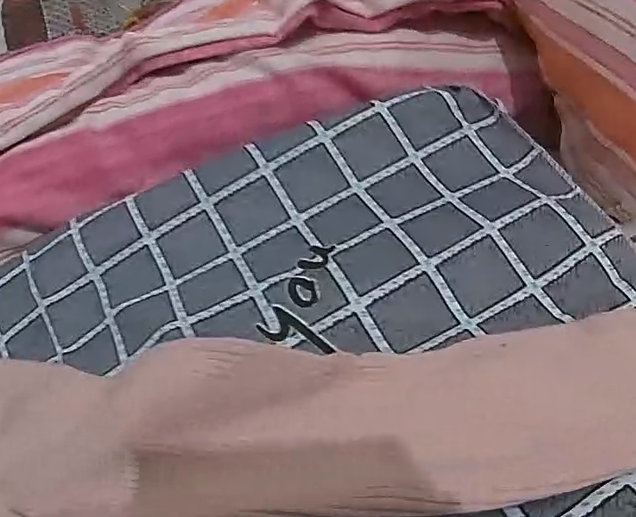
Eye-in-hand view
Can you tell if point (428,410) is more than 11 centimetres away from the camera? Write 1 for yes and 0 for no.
1

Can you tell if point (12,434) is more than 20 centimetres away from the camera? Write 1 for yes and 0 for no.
1

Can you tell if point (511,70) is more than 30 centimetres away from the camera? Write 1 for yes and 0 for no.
1

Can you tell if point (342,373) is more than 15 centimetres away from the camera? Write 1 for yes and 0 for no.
1

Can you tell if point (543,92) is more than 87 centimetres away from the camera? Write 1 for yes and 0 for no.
0

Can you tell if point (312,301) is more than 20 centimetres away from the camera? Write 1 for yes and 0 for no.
1

